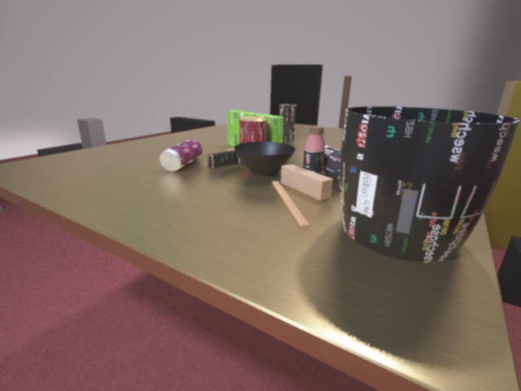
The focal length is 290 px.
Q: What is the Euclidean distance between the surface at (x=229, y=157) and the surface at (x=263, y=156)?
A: around 154 mm
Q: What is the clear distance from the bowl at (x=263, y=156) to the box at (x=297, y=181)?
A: around 19 mm
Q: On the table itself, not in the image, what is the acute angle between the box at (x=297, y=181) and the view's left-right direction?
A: around 55 deg
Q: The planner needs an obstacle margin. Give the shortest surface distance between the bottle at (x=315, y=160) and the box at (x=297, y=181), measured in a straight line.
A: around 22 mm
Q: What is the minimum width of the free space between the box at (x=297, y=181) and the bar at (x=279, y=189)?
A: around 7 mm
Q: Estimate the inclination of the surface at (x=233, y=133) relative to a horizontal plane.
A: around 90 deg
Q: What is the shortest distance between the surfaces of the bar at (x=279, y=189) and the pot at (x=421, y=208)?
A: around 50 mm
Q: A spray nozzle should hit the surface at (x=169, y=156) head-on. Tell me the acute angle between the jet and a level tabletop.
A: around 1 deg
